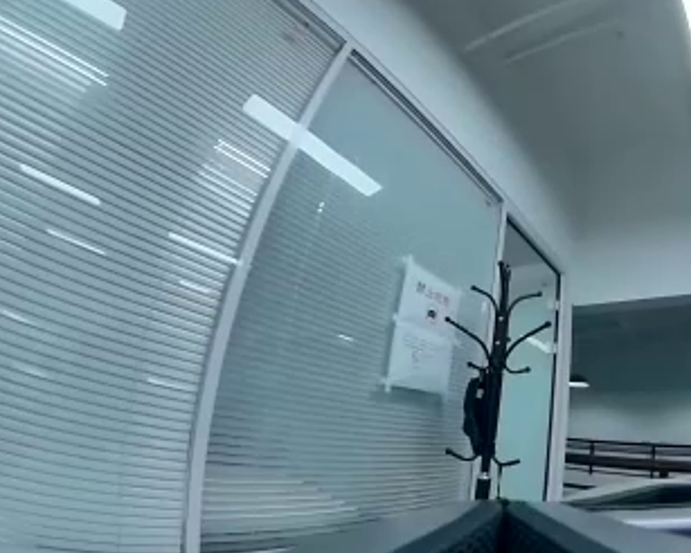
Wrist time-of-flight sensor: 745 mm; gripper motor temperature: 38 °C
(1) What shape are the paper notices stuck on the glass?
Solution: Rectangular
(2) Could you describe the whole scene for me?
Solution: This is an indoor space that looks like an office, seen at a tilt, with a large glass partition covered in horizontal stripes and reflecting the ceiling lights. Two paper notices are stuck on the glass, and a black coat stand with curved hooks stands near a doorway. On the right, a further area with a dark railing and a hanging lamp can be seen.
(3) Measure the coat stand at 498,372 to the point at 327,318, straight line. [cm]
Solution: ~57.2 centimeters
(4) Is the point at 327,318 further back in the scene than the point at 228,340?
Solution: yep
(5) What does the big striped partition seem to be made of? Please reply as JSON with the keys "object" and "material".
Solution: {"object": "striped partition", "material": "glass"}
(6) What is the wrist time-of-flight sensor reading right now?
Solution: The wrist time-of-flight sensor reads 745 mm.
